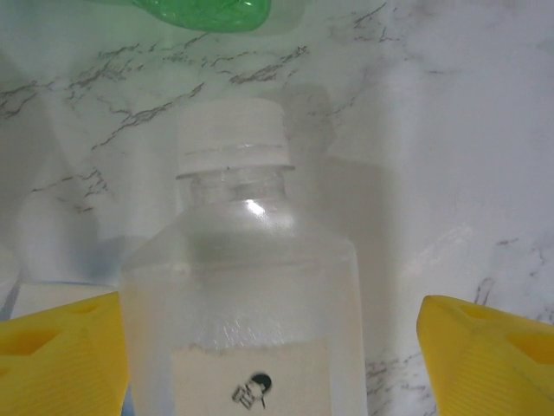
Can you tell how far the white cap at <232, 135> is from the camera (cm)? 8.4 centimeters.
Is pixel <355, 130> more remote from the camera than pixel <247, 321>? Yes.
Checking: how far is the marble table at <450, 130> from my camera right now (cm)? 12.3 centimeters.
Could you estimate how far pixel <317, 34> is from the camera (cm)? 12.1 centimeters.
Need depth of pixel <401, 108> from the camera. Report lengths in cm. 12.3 centimeters.
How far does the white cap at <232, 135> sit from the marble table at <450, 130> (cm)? 8.5 centimeters.
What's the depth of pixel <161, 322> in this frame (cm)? 7.1 centimeters.
